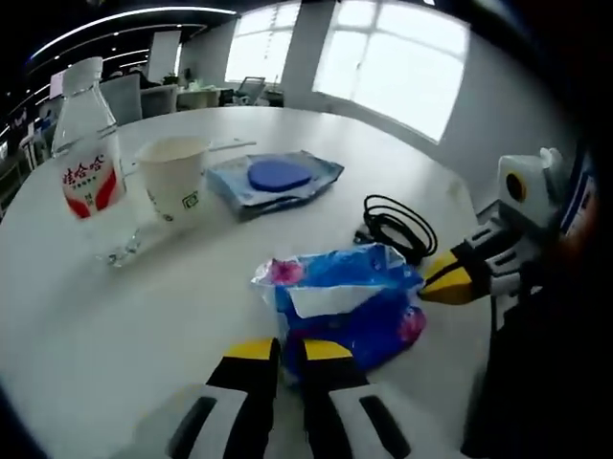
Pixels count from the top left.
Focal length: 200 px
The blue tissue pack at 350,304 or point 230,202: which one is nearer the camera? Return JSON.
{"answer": "blue tissue pack at 350,304"}
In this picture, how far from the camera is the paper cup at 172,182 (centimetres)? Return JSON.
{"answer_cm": 13.9}
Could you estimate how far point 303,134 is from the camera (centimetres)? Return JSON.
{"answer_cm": 51.3}
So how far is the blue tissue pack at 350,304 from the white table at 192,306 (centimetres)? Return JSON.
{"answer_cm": 11.8}
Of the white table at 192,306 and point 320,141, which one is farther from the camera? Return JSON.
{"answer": "point 320,141"}
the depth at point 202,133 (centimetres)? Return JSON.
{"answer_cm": 42.4}
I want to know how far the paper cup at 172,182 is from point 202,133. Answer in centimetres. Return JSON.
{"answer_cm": 39.3}
